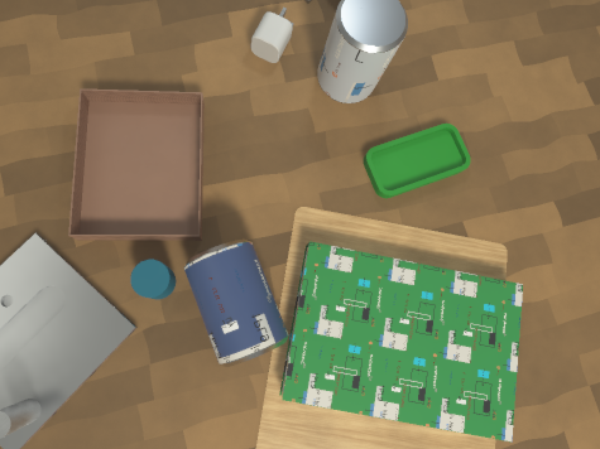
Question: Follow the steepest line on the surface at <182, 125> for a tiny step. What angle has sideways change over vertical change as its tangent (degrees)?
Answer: 90

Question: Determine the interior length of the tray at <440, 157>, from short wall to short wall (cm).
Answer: 11.1

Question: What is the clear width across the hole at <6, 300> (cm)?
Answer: 1.3

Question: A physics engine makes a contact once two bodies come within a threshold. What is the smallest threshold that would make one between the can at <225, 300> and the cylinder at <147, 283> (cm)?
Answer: 1.5

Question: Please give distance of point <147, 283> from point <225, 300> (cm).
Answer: 8.6

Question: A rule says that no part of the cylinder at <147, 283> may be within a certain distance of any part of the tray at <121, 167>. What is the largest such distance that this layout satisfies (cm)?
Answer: 2.7

